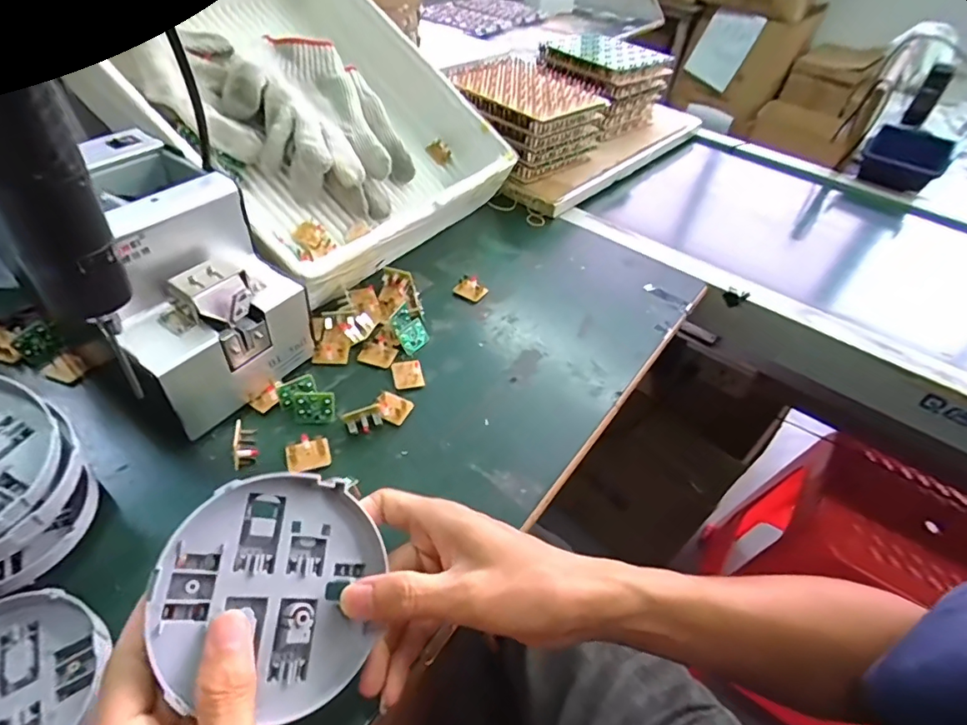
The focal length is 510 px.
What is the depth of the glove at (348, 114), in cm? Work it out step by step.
Opposite edges: (267, 35), (383, 220)
Real size ≈ 24.2 cm
Size in the image = √((383 − 267)² + (220 − 35)²) = 218 px
Depth = focal length × real size / size in the image = 510 × 24.2 / 218 = 56.6 cm
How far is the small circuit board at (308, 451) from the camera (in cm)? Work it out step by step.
Opposite edges: (284, 453), (331, 453)
Real size ≈ 3.5 cm
Size in the image = 331 − 284 = 47 px
Depth = focal length × real size / size in the image = 510 × 3.5 / 47 = 38.0 cm
